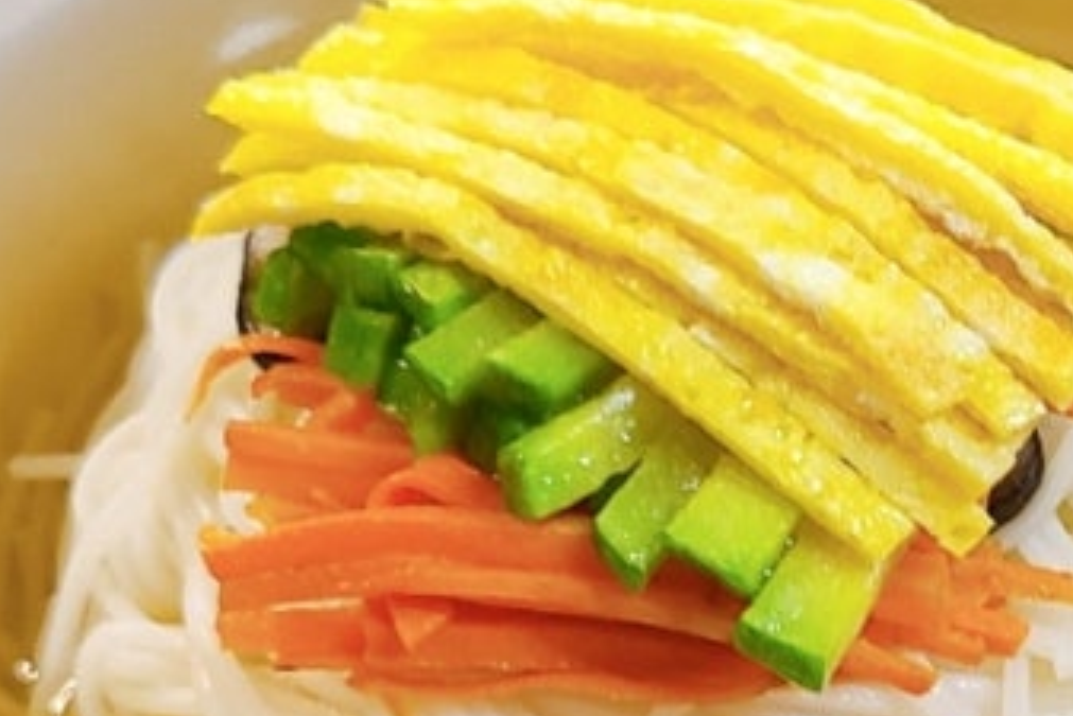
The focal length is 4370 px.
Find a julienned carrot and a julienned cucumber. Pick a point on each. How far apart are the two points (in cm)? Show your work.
Julienned carrot: at (523, 583), depth ≈ 32.0 cm
Julienned cucumber: at (561, 431), depth ≈ 31.6 cm
Difference in the image plane ≈ 1.2 cm
Depth difference = 32.0 - 31.6 = 0.4 cm
Total distance = √(difference in the image plane² + depth difference²) = √(1.2² + 0.4²) = 1.3 cm
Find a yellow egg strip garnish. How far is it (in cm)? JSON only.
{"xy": [772, 198], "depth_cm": 32.1}
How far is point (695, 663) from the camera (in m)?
0.329
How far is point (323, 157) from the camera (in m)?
0.330
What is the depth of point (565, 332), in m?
0.321
